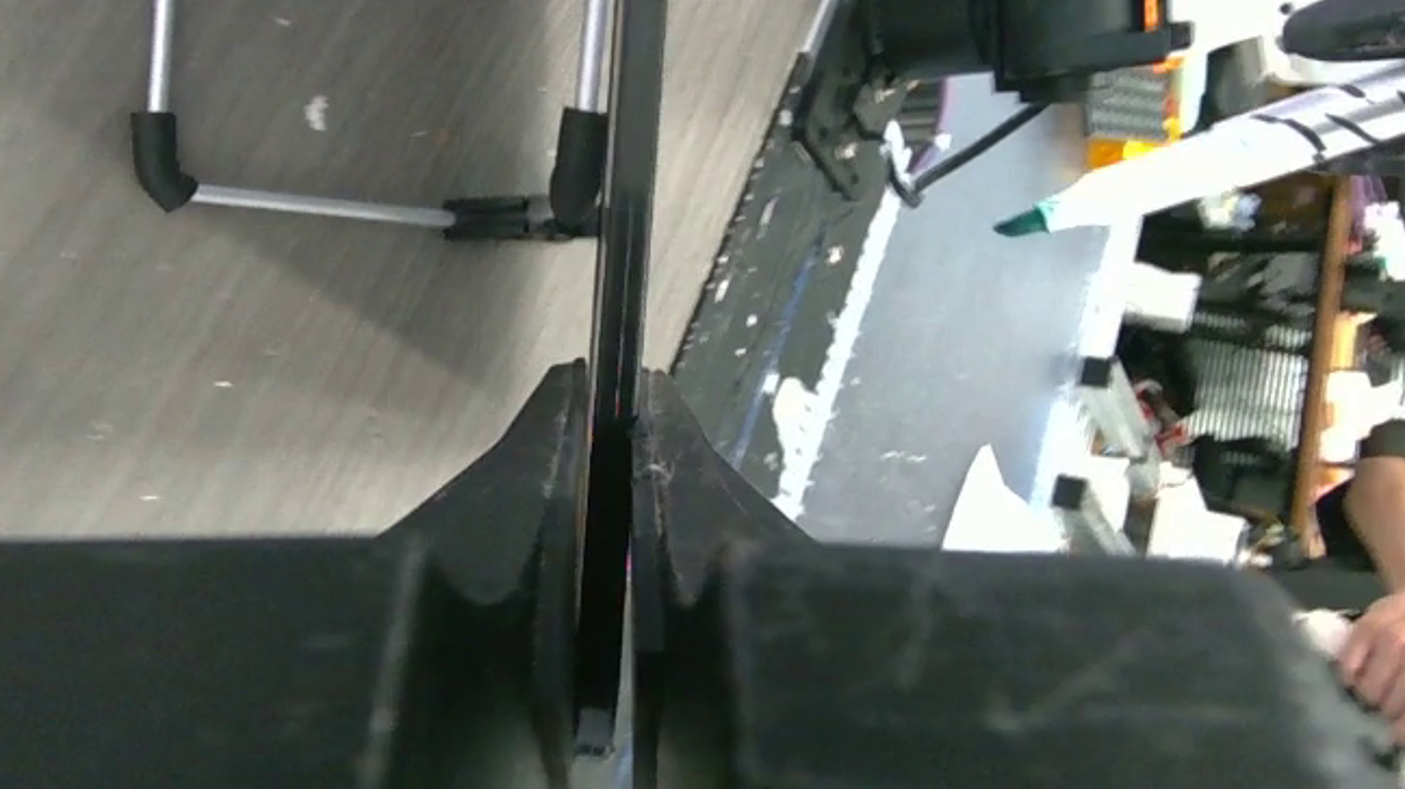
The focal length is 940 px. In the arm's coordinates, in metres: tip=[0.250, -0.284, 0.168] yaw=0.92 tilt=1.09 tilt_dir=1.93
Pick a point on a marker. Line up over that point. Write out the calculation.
Marker: at (1308, 128)
Spot straight below the gripper: (201, 329)
Error right in the picture ≈ 0.057 m
Error up in the picture ≈ 0.039 m
Picture right, in the arm's axes = (cos(yaw), sin(yaw)) = (cos(0.92), sin(0.92)) = (0.606, 0.796)
Picture up, in the arm's axes = (-sin(yaw), cos(yaw)) = (-0.796, 0.606)
Move = error right · picture right + error up · picture up = 0.057 · (0.606, 0.796) + 0.039 · (-0.796, 0.606) = (0.003, 0.069) m
Target = tip + move = (0.250, -0.284) + (0.003, 0.069) = (0.253, -0.215) m
Distance to move = √(0.003² + 0.069²) = 0.069 m
Already lined up (within 0.02 m)? 0.069 ≥ 0.02, so no
